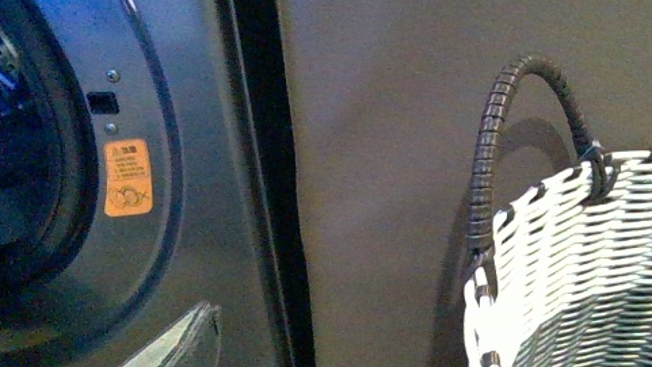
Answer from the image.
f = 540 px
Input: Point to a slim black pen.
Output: slim black pen not found
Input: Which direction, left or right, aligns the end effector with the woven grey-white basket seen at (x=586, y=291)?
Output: right
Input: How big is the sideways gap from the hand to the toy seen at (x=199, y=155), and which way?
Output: toy not found
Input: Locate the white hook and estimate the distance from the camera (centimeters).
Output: no white hook in this image
